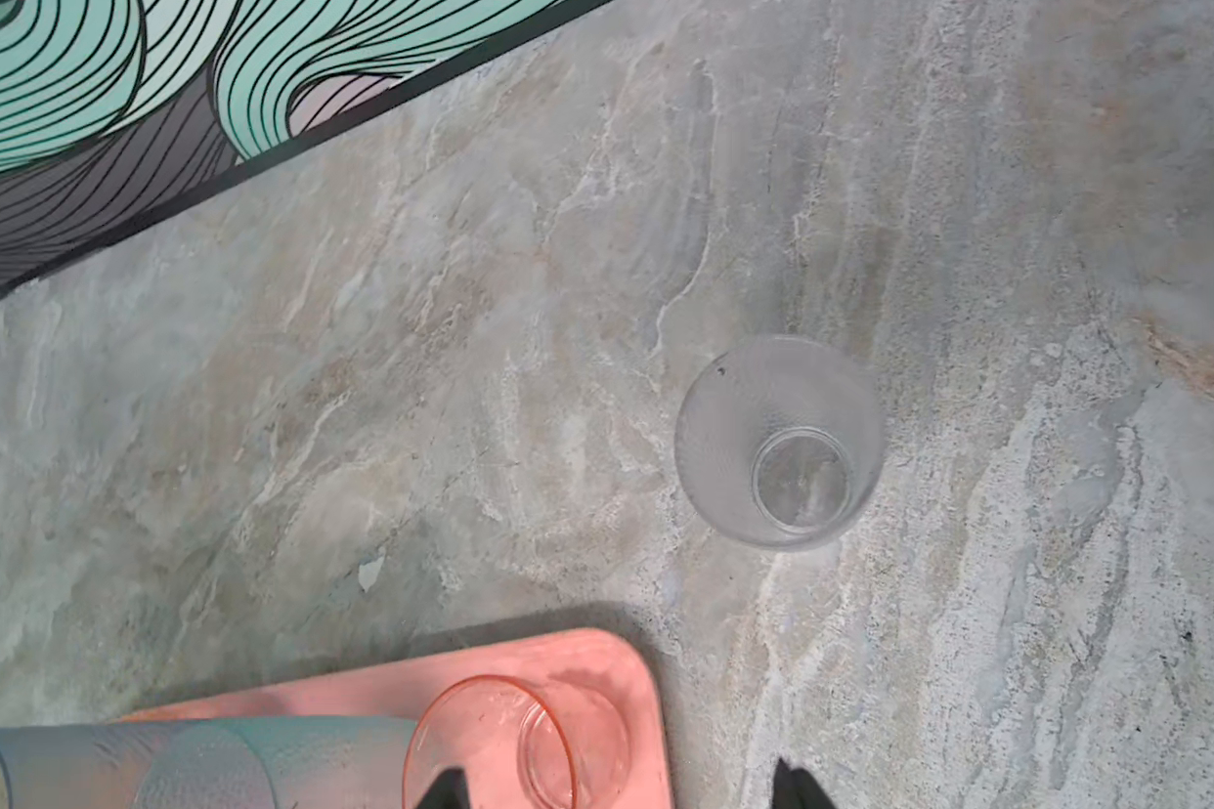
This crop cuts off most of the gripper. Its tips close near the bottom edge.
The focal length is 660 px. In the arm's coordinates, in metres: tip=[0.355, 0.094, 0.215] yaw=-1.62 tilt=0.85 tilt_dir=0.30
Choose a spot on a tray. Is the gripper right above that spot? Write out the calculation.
Tray: at (633, 679)
Going straight down, the gripper lands at: (788, 713)
Offset right in the image ≈ -0.068 m
Offset up in the image ≈ 0.013 m
Image right, in the arm's axes = (cos(yaw), sin(yaw)) = (cos(-1.62), sin(-1.62)) = (-0.049, -0.999)
Image up, in the arm's axes = (-sin(yaw), cos(yaw)) = (0.999, -0.049)
Move = offset right · image right + offset up · image up = -0.068 · (-0.049, -0.999) + 0.013 · (0.999, -0.049) = (0.016, 0.067) m
Target = tip + move = (0.355, 0.094) + (0.016, 0.067) = (0.371, 0.161) m
Distance to move = √(0.016² + 0.067²) = 0.069 m
Lined up (within 0.02 m)? 0.069 ≥ 0.02, so no
